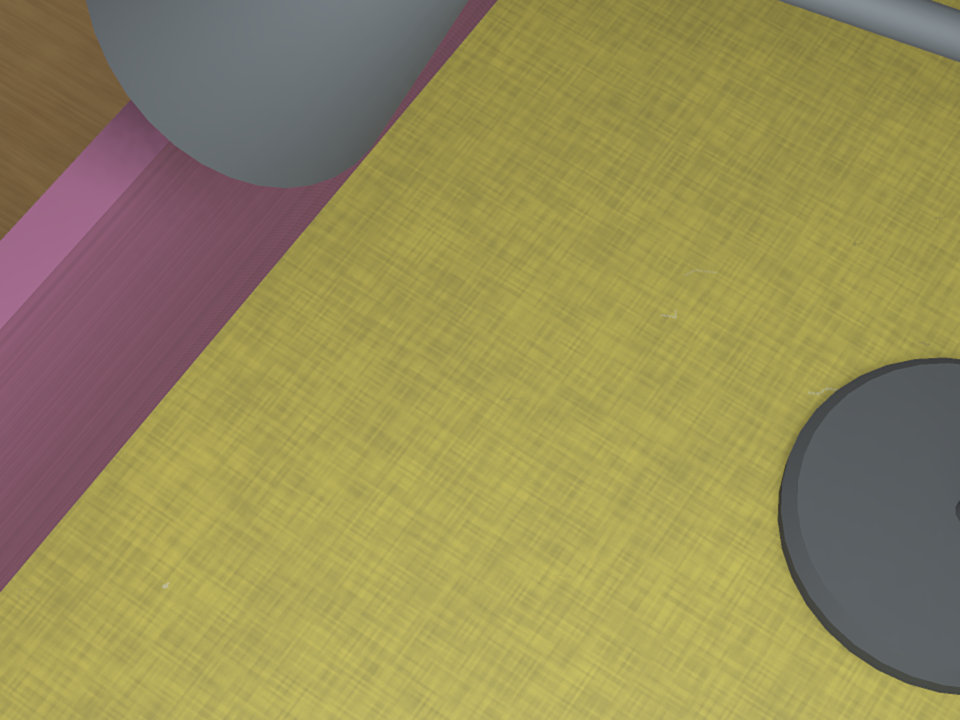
Prompt: the depth at pixel (949, 457)?
Response: 73.0 centimeters.

Prompt: What's the range from the camera to pixel (168, 1)?
Response: 49.5 centimeters.

Prompt: Need depth of pixel (855, 508) from the camera.
Response: 72.0 centimeters.

Prompt: What is the true 3D distance from pixel (933, 650) to pixel (828, 447)?
Response: 8.2 centimeters.

Prompt: From the camera, how far is pixel (883, 455)?
Response: 73.0 centimeters.

Prompt: camera to pixel (933, 650) distance pls
Response: 69.6 centimeters.

Prompt: Distance between pixel (949, 457) and pixel (855, 508) please
Response: 4.1 centimeters.

Prompt: Is pixel (886, 434) less than 100 centimeters out from the lens? Return a boolean.
Response: True

